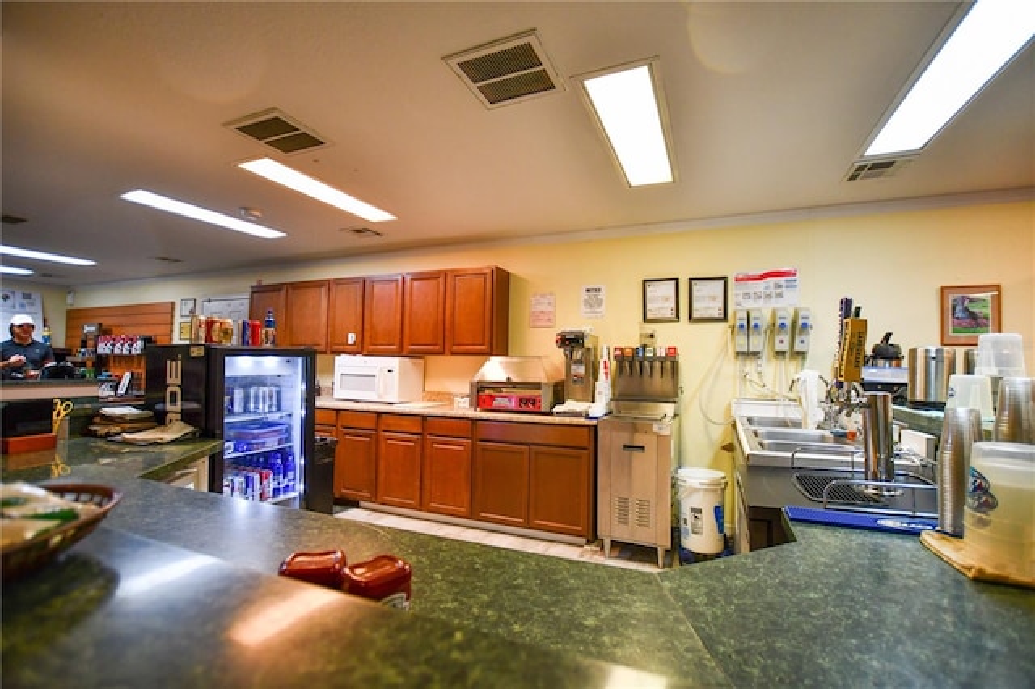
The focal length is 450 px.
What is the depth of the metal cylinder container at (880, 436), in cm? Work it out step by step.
Endpoints: (876, 391), (879, 481)
True span ≈ 28.4 cm
Span in the image = sqrt((879 - 876)^2 + (481 - 391)^2) = 90 px
Depth = focal length * true span / span in the image = 450 * 28.4 / 90 = 142.0 cm
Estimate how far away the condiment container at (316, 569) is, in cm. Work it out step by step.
Endpoints: (280, 565), (342, 579)
True span ≈ 8.9 cm
Span in the image = sqrt((342 - 280)^2 + (579 - 565)^2) = 64 px
Depth = focal length * true span / span in the image = 450 * 8.9 / 64 = 62.6 cm
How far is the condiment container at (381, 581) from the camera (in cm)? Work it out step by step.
Endpoints: (341, 581), (412, 581)
True span ≈ 9.7 cm
Span in the image = 412 - 341 = 71 px
Depth = focal length * true span / span in the image = 450 * 9.7 / 71 = 61.5 cm
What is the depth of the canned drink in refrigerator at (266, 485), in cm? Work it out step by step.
Endpoints: (266, 469), (267, 501)
True span ≈ 20.0 cm
Span in the image = sqrt((267 - 266)^2 + (501 - 469)^2) = 32 px
Depth = focal length * true span / span in the image = 450 * 20.0 / 32 = 281.2 cm
